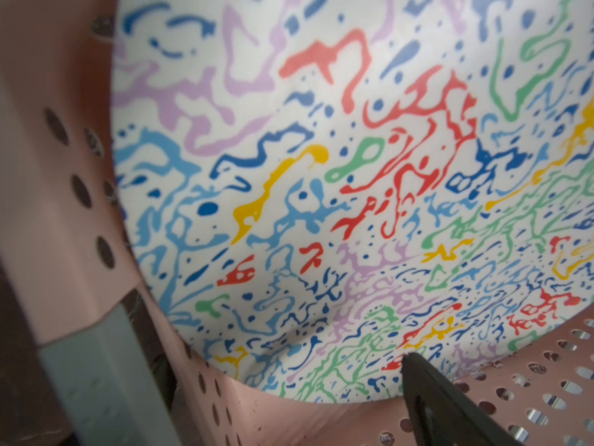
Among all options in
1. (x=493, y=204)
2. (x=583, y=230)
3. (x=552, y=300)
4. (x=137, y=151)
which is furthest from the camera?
(x=552, y=300)

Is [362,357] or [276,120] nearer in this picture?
[276,120]

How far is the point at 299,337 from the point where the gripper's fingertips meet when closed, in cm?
1.7

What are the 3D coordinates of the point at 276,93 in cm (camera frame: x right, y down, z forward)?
(-0.5, -3.1, 6.3)

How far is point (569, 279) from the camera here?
0.149 m

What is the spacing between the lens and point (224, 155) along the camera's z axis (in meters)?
0.066

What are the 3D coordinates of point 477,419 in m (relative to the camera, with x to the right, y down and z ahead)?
(0.045, 0.045, 0.063)

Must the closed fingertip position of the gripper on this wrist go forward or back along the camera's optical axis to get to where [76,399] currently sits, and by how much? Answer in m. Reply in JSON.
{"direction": "back", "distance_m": 0.047}

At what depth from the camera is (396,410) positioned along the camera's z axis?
155 millimetres

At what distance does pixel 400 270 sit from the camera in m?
0.110

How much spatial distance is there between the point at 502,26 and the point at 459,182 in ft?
0.147

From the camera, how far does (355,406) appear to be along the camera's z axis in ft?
0.516

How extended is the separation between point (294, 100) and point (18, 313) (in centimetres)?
15.1

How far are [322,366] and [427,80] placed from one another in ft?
0.395

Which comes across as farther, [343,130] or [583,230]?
[583,230]

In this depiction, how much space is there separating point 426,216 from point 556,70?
5.7cm

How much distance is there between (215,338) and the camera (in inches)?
3.75

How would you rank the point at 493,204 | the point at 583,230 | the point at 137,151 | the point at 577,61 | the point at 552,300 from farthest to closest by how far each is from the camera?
1. the point at 552,300
2. the point at 583,230
3. the point at 493,204
4. the point at 577,61
5. the point at 137,151

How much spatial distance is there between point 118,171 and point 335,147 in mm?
58

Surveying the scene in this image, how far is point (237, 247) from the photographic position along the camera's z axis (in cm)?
8.1

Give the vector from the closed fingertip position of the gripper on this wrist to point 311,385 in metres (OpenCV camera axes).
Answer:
(0.011, 0.028, 0.034)

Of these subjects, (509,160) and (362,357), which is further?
(362,357)

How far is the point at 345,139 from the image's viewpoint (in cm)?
7.5

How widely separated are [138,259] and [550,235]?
0.180m

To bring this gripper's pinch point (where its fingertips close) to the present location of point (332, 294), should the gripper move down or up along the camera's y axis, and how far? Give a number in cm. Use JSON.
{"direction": "up", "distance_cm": 2.2}

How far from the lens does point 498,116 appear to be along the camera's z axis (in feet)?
0.284

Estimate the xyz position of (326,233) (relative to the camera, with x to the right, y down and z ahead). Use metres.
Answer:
(0.010, 0.003, 0.089)
